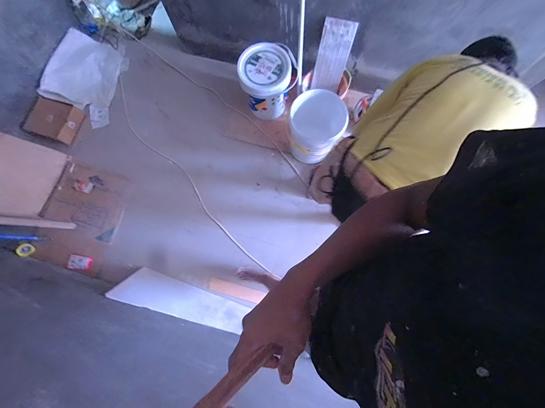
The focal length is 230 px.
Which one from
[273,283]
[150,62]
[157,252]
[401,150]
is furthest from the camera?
[150,62]

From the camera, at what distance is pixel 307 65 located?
1415 mm

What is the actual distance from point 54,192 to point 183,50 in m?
1.318

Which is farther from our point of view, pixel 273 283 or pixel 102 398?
pixel 273 283

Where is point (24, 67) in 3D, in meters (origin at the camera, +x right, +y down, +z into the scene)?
(-1.590, -0.874, 1.496)

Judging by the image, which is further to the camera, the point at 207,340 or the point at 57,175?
the point at 57,175

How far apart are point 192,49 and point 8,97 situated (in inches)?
45.49

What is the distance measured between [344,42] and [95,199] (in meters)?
1.779

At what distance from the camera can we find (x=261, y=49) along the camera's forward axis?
1.332 meters

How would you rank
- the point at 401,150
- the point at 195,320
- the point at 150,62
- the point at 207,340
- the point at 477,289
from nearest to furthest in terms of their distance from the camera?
the point at 477,289
the point at 401,150
the point at 207,340
the point at 195,320
the point at 150,62

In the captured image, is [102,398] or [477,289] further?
[102,398]

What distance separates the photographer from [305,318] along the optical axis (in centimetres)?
34.7

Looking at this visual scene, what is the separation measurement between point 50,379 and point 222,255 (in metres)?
0.890

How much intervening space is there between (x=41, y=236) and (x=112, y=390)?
119.7 cm

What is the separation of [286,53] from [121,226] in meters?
1.460

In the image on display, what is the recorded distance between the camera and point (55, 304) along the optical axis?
92.9cm

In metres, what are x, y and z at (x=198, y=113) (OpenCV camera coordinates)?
(-0.534, -0.650, 1.674)

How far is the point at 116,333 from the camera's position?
878 millimetres

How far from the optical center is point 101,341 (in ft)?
2.651

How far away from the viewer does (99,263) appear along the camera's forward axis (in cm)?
140.4

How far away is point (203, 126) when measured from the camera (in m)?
1.651

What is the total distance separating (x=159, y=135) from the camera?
1.660 metres

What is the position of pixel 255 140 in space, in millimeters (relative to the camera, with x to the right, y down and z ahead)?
(-115, -443, 1614)
